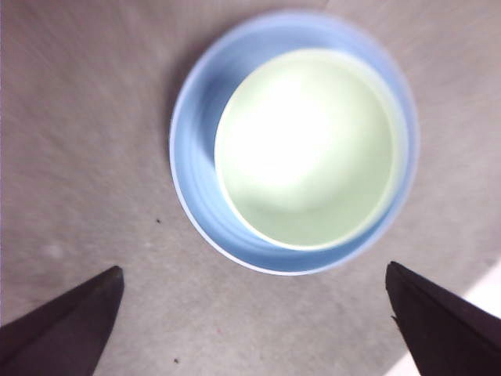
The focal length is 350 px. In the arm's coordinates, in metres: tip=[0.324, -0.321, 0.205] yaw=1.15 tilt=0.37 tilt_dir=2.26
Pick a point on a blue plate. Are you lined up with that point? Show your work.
Blue plate: pixel (272, 34)
Going straight down, the gripper lands at: (223, 218)
Gap right in the image ≈ 0.039 m
Gap up in the image ≈ 0.143 m
Image right, in the arm's axes = (cos(yaw), sin(yaw)) = (cos(1.15), sin(1.15)) = (0.408, 0.913)
Image up, in the arm's axes = (-sin(yaw), cos(yaw)) = (-0.913, 0.408)
Move = gap right * image right + gap up * image up = 0.039 * (0.408, 0.913) + 0.143 * (-0.913, 0.408) = (-0.115, 0.094) m
Goal = tip + move = (0.324, -0.321) + (-0.115, 0.094) = (0.209, -0.227) m
Length of the move = sqrt((-0.115)^2 + 0.094^2) = 0.149 m
Lined up (within 0.02 m)? 0.149 >= 0.02, so no
